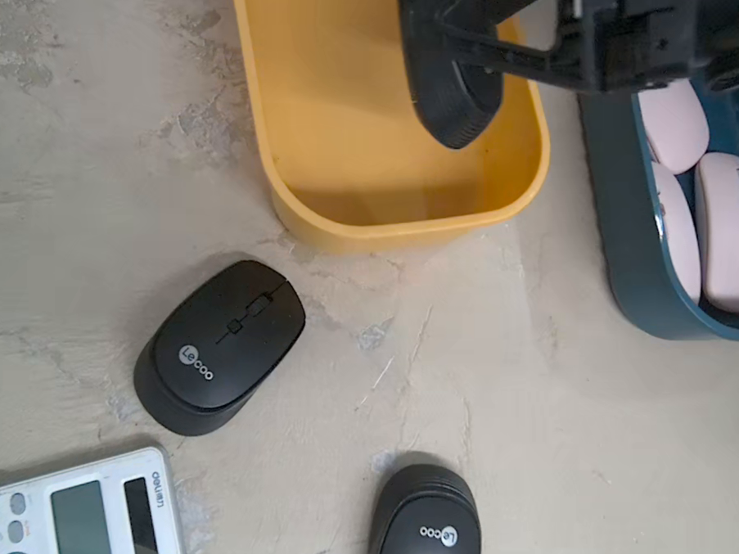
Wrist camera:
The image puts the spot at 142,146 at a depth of thirteen inches.
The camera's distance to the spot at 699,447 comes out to fourteen inches.
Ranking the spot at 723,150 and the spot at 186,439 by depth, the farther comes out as the spot at 723,150.
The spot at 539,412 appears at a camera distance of thirteen inches.
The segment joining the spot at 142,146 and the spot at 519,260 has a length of nine inches.
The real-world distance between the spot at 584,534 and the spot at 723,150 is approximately eleven inches.
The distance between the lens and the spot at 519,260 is fourteen inches.
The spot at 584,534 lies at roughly thirteen inches from the camera.
